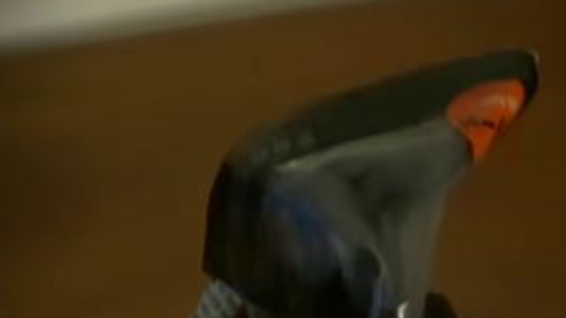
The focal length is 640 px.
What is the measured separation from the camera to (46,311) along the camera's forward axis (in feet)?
0.822

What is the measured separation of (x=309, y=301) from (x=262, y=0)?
21.5cm

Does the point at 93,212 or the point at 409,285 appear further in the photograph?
the point at 93,212

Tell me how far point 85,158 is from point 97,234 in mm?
31

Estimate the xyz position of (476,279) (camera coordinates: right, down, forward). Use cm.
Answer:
(8.4, 5.3, 27.4)

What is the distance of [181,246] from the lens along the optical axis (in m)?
0.263

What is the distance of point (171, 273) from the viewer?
0.851ft

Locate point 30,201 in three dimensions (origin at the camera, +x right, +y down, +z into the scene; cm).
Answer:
(-9.4, 1.5, 26.2)

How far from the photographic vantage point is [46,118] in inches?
10.70

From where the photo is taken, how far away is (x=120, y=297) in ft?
0.837

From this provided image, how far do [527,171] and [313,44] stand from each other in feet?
0.389

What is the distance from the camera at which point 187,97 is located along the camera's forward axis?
0.925 feet

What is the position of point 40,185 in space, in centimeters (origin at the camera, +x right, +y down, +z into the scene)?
(-9.1, 0.9, 26.4)

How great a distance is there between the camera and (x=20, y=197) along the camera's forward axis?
0.262 meters

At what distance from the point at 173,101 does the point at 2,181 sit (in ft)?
0.231

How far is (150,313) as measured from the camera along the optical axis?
255 millimetres

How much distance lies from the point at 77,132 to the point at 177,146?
39mm

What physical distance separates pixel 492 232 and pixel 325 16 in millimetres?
128

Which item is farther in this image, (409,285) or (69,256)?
(69,256)

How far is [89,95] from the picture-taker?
0.908ft
